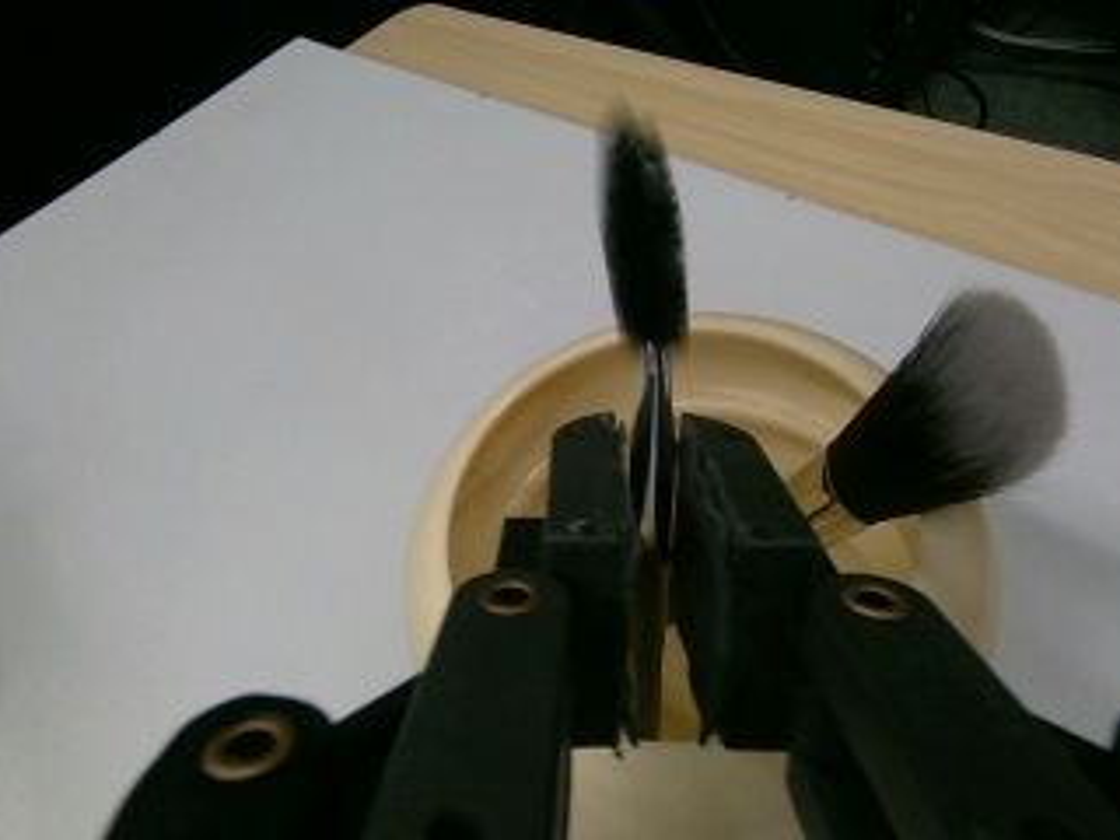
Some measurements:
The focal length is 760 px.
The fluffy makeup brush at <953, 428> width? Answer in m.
around 0.020 m
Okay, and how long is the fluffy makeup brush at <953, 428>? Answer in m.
around 0.037 m
